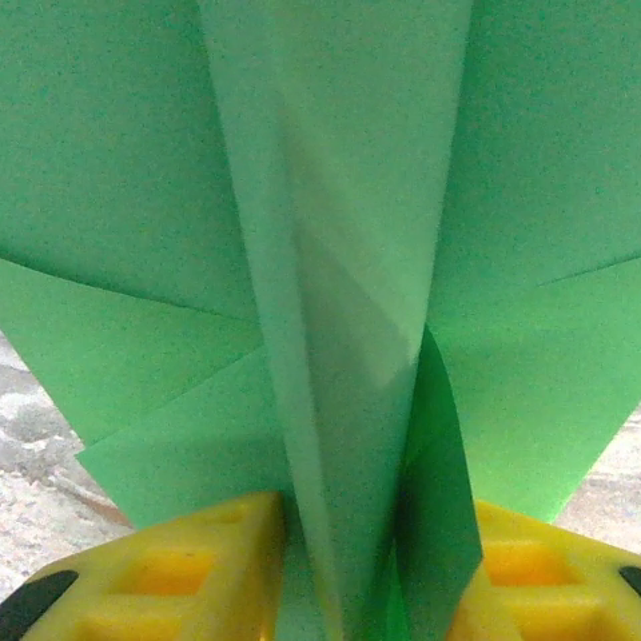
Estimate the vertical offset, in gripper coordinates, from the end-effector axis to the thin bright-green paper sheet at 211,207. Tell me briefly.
Shift 2.1 in up.
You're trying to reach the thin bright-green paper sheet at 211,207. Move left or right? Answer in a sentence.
Measured against the claw, the thin bright-green paper sheet at 211,207 lies left.
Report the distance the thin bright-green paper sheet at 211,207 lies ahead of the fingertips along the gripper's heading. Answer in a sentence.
The approach depth from the fingertips to the thin bright-green paper sheet at 211,207 is about 0.4 in.
